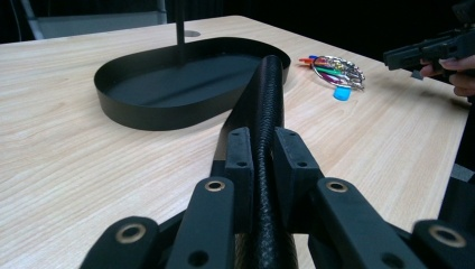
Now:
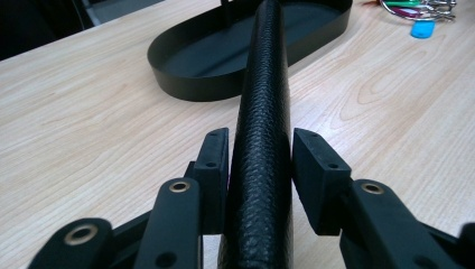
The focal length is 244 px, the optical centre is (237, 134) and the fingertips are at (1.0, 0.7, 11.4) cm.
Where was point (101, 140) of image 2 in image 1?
[21, 159]
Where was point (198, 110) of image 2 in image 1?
[140, 138]
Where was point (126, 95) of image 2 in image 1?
[61, 114]
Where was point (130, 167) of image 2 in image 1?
[52, 190]
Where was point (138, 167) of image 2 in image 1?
[62, 191]
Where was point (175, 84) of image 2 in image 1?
[120, 110]
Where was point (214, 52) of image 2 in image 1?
[165, 85]
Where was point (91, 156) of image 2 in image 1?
[4, 175]
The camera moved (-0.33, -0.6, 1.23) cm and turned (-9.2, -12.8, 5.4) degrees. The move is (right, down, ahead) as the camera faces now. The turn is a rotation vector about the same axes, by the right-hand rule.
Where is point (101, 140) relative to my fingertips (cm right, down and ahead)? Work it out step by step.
In image 1: (21, 159)
Lens distortion: small
With the camera's turn undone = (21, 159) rotated by (9.2, 12.8, -5.4) degrees = (106, 134)
Disparity in y = 134 - 140 = -6 px, too small to triangulate
Depth ≈ 23.7 cm
Right of the camera ≈ -13.4 cm
Down from the camera ≈ 0.6 cm
Offset = (right, down, depth) - fingertips = (-13.4, 0.6, 23.7) - (1.0, 0.7, 11.4) = (-14.4, -0.1, 12.3) cm
Would the fingertips close on that exact spot? no
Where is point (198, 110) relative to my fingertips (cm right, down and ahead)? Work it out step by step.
In image 1: (140, 138)
Lens distortion: small
With the camera's turn undone = (140, 138) rotated by (9.2, 12.8, -5.4) degrees = (197, 106)
Disparity in y = 106 - 110 = -4 px, too small to triangulate
Depth ≈ 25.2 cm
Right of the camera = (x - centre x) × depth / focal length = (198 - 237) × 25.2 / 244 = -4.0 cm
Down from the camera = (y - centre y) × depth / focal length = (110 - 134) × 25.2 / 244 = -2.5 cm
Offset = (right, down, depth) - fingertips = (-4.0, -2.5, 25.2) - (1.0, 0.7, 11.4) = (-5.0, -3.2, 13.8) cm
Would the fingertips close on that exact spot? no
